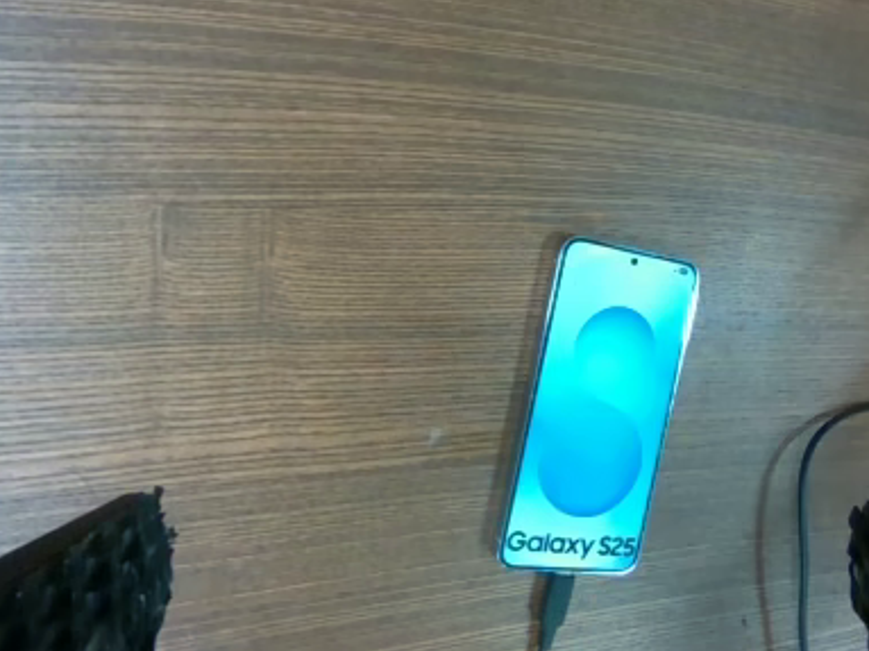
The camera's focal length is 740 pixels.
* **depth reading for the blue-screened smartphone (centimeters):** 32.4
* **the blue-screened smartphone end-to-end length (centimeters):** 14.6
